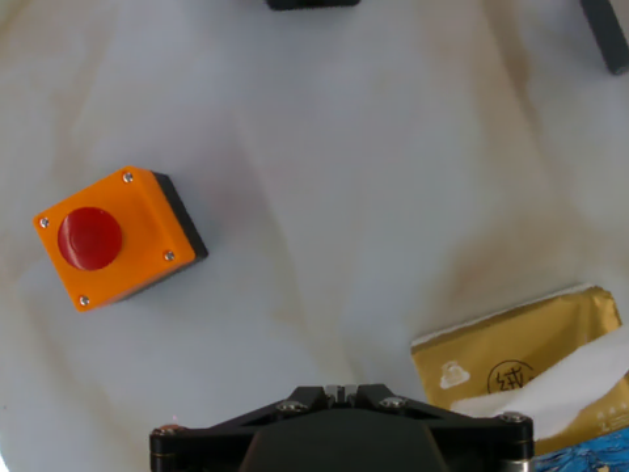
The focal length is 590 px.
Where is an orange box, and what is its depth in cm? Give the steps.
Location: (121, 237)
Edges: (56, 267), (181, 204)
Size in the image = √((181 - 56)² + (267 - 204)²) = 140 px
Physical size ≈ 9.4 cm
Distance = focal length × physical size / size in the image = 590 × 9.4 / 140 = 39.6 cm
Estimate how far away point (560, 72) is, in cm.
43.1
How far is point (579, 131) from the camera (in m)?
0.43
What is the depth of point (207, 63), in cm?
45.0
